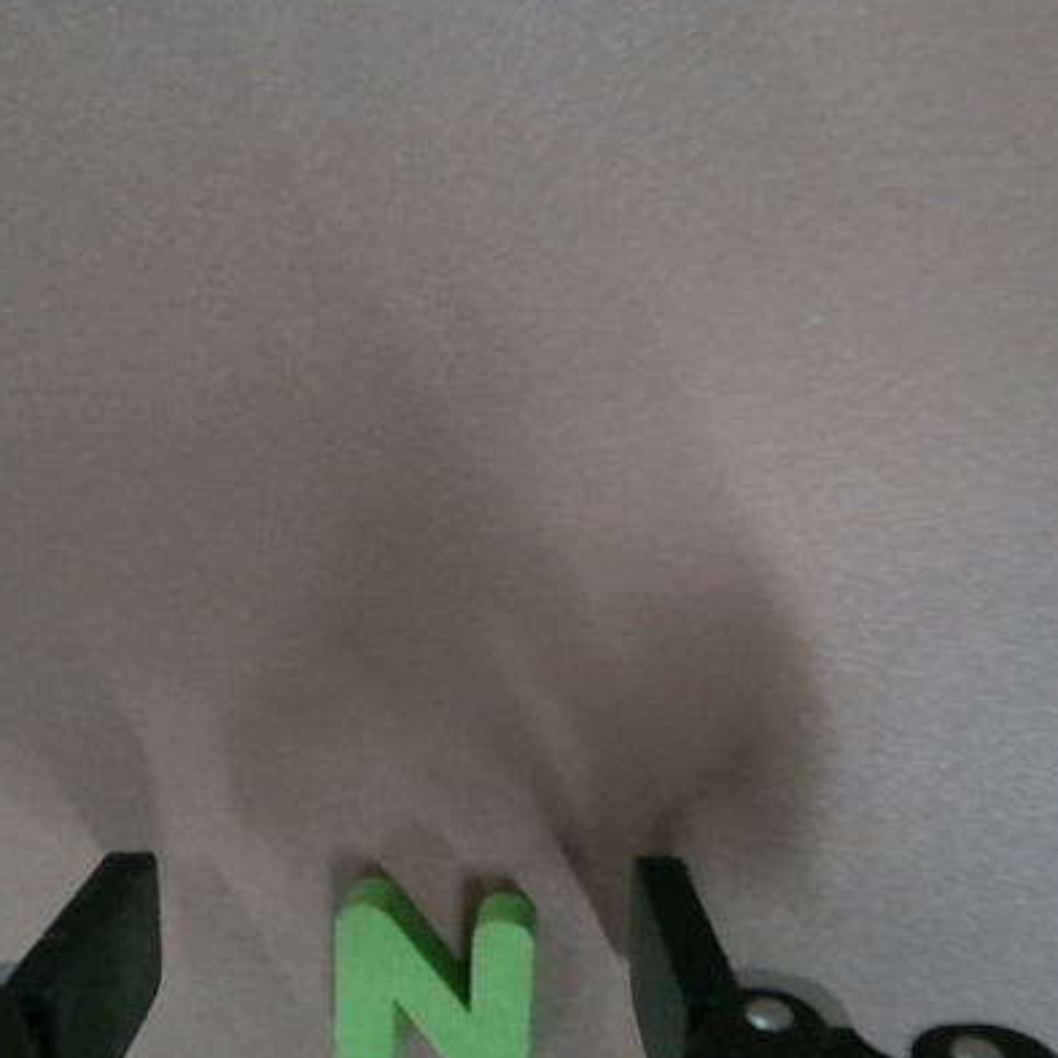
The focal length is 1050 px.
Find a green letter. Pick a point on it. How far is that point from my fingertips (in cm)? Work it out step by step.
Where the fingertips would meet: pixel (392, 933), depth ≈ 16.4 cm
Green letter: pixel (399, 973), depth ≈ 15.6 cm
Forward = object depth - fingertip depth = 15.6 - 16.4 = -0.8 cm
Right of the fingertips ≈ 0.2 cm
Down from the fingertips ≈ 0.3 cm
Straight-line distance = sqrt(forward^2 + right^2 + down^2) = sqrt((-0.8)^2 + 0.2^2 + 0.3^2) = 0.9 cm
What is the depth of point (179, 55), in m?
0.14
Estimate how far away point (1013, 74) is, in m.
0.12
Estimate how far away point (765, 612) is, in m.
0.14
